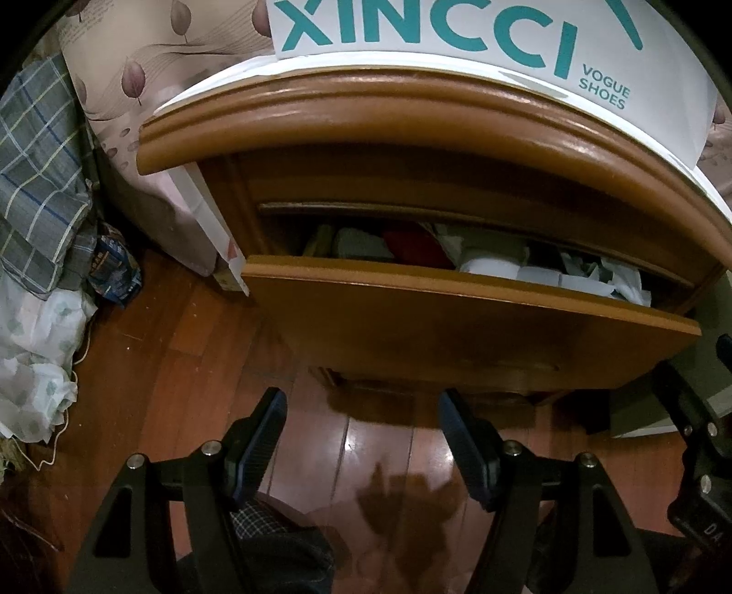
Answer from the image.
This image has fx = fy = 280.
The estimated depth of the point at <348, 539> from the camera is 12 inches.
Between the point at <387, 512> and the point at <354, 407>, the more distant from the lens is the point at <354, 407>.
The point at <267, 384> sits 18 inches from the camera.
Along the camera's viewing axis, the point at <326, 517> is 13 inches out.
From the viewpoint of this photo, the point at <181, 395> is 17 inches away.
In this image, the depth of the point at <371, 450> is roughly 15 inches.
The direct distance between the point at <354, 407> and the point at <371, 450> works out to 3 inches.
